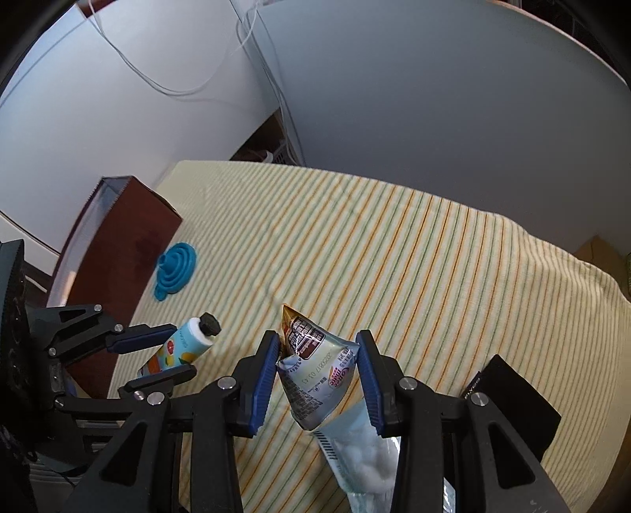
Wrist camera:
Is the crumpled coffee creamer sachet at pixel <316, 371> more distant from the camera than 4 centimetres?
yes

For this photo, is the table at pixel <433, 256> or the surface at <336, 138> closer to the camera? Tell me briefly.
It's the table at pixel <433, 256>.

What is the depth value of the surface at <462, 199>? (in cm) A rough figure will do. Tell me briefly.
It's roughly 55 centimetres from the lens.

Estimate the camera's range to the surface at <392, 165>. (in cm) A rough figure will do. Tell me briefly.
The surface at <392, 165> sits about 59 centimetres away.

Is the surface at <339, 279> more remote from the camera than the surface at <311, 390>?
yes

